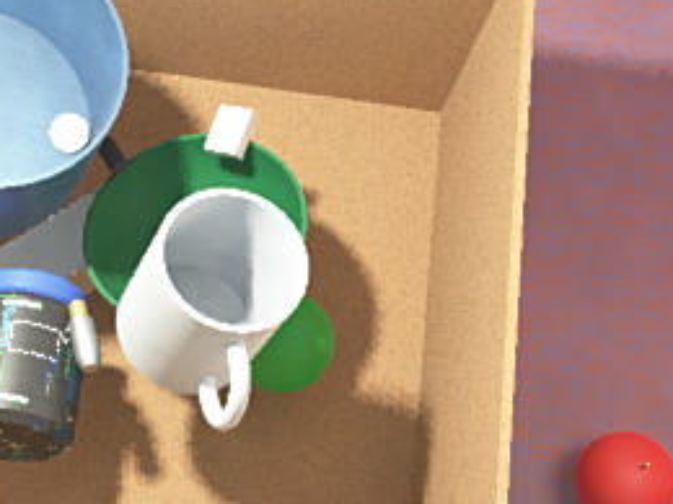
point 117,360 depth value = 102.3 cm
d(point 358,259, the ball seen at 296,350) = 12.2 cm
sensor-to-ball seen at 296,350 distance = 98.1 cm
